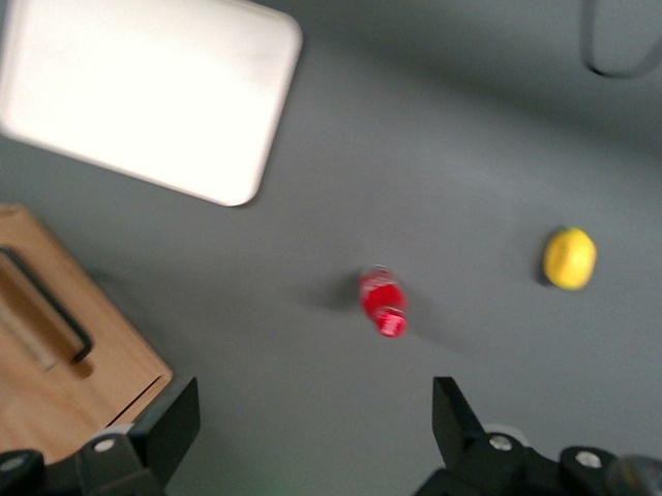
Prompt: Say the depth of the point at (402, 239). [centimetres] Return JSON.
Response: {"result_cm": 58.2}

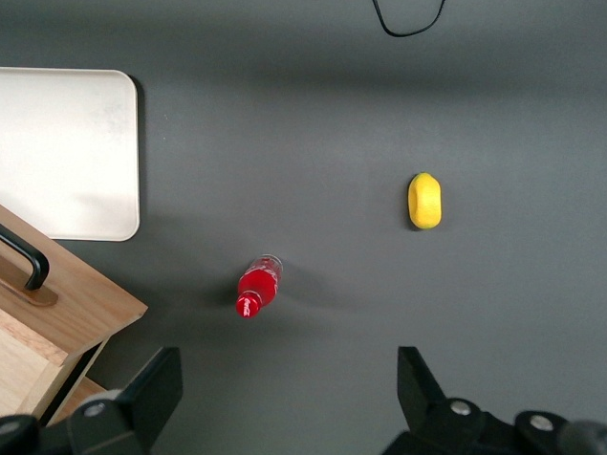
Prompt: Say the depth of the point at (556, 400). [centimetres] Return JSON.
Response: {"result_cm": 62.3}

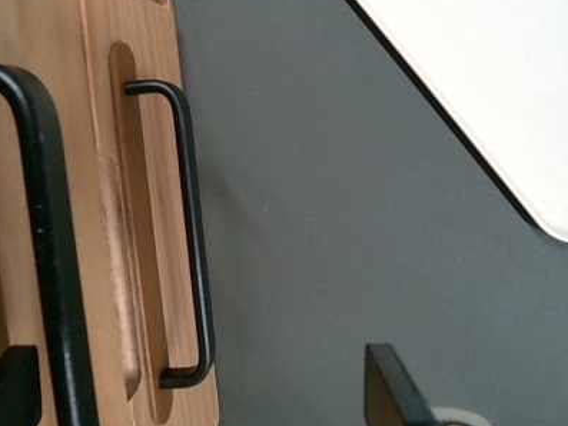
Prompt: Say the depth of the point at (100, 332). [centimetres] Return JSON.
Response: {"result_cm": 24.6}

